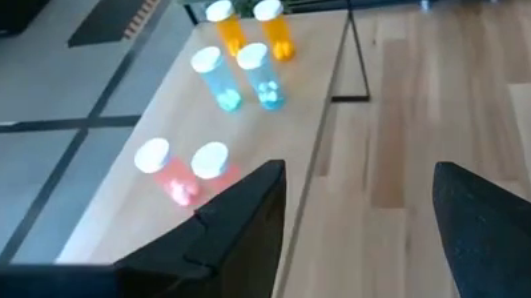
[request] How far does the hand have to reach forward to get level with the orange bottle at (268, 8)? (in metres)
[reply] Around 0.325 metres to go.
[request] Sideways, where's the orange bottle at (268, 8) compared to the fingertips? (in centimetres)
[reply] Probably 7.0 centimetres left.
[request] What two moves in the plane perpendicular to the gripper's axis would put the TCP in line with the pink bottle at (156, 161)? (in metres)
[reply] It's 0.135 metres left and 0.087 metres down in the gripper's frame.
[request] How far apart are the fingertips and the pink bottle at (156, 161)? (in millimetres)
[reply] roughly 243 millimetres
